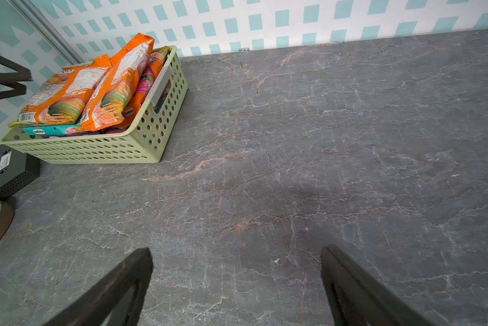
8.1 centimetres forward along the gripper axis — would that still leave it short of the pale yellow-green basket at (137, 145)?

Yep.

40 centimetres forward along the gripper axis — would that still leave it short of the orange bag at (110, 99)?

Nope.

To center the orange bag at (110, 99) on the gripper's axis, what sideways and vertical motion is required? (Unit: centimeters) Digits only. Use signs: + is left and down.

18.6, -4.1

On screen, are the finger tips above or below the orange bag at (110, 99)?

Below.

